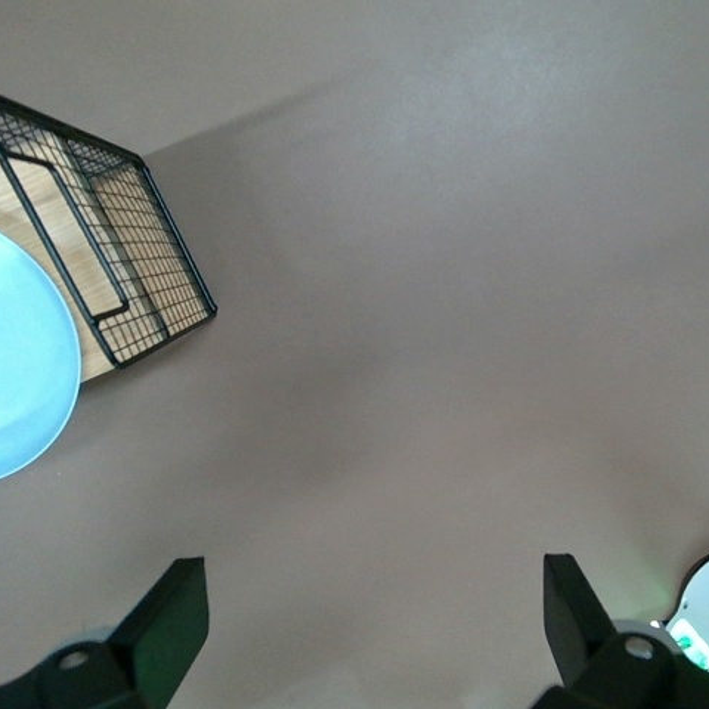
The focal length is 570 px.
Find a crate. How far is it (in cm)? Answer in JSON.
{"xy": [79, 200], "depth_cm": 36.9}
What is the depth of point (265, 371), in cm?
56.8
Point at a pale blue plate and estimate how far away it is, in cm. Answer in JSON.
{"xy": [6, 336], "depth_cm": 37.9}
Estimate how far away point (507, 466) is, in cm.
61.8
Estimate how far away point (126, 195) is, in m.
0.440
